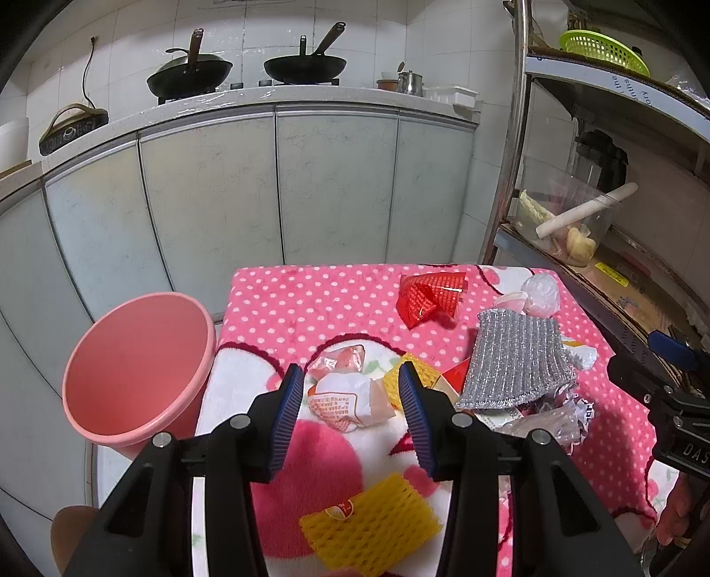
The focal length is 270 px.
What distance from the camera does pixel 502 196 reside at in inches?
18.82

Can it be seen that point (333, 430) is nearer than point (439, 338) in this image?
Yes

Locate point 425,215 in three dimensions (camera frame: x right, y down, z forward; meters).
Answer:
(0.288, -0.336, 1.020)

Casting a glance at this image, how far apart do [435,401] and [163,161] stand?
31.84 inches

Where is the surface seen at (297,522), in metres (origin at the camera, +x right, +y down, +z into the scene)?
(-0.037, 0.146, 0.134)

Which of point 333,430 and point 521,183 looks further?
point 521,183

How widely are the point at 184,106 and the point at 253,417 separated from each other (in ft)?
2.525

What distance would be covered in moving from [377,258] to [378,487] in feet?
3.097

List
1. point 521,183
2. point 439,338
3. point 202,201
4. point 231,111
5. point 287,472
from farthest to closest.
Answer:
point 202,201, point 231,111, point 521,183, point 439,338, point 287,472

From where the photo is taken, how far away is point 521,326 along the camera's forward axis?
21.3cm

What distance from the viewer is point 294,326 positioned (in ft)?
0.928

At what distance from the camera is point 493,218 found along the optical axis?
517 millimetres

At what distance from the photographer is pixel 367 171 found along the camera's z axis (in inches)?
32.00

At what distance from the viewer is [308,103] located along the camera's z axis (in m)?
0.610

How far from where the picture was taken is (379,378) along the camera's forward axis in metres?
0.231

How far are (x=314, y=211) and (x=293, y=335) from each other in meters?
0.643

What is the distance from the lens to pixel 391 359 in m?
0.256

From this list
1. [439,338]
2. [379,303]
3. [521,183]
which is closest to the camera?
[439,338]

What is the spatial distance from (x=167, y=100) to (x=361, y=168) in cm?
73.8

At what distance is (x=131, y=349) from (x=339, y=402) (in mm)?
339

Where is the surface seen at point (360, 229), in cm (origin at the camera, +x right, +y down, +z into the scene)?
(2.5, -25.0, 93.9)

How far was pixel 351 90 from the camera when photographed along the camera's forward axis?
620mm

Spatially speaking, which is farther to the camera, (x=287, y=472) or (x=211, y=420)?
(x=211, y=420)
